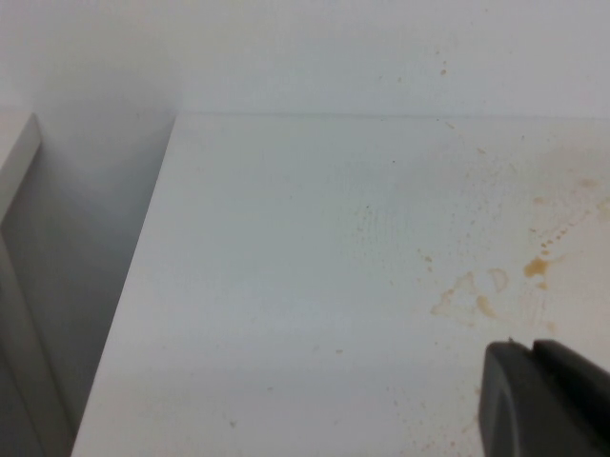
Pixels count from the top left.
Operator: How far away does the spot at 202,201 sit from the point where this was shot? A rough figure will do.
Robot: 455 millimetres.
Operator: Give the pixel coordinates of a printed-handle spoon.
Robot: Can't see any printed-handle spoon.
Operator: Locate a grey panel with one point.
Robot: 19,287
